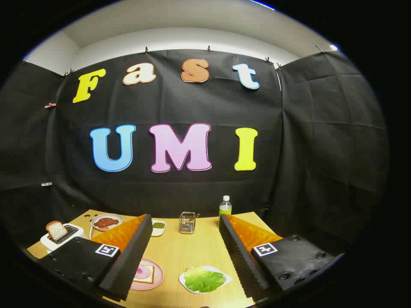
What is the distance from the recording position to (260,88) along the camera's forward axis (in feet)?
2.864

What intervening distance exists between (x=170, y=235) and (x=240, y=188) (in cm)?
53.5

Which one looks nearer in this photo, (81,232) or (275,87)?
(81,232)

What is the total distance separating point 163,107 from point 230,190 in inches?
28.23

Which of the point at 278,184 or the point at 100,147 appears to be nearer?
the point at 100,147

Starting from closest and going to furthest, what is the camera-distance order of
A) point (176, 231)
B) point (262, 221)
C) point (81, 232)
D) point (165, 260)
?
point (81, 232) < point (165, 260) < point (176, 231) < point (262, 221)

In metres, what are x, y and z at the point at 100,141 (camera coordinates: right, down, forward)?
(-0.660, -0.099, 0.704)

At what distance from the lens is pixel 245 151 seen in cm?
86.1

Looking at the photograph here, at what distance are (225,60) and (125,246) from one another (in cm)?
118.2

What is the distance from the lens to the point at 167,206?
2.586 ft

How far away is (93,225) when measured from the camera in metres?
0.473

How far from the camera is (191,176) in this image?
807mm

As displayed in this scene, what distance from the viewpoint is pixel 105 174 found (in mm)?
718

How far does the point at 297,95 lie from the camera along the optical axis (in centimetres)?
78.8

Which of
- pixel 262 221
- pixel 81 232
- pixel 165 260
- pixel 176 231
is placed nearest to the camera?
pixel 81 232

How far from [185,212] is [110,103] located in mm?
894

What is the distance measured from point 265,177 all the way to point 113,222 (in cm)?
100.1

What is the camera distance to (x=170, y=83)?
76.7 centimetres

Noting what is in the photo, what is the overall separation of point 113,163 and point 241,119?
2.805ft

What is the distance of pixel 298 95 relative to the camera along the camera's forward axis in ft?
2.547

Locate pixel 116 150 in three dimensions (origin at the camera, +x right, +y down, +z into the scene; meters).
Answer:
(-0.530, -0.034, 0.728)

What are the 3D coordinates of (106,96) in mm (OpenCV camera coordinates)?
(-648, -465, 702)

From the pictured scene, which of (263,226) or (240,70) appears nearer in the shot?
(263,226)
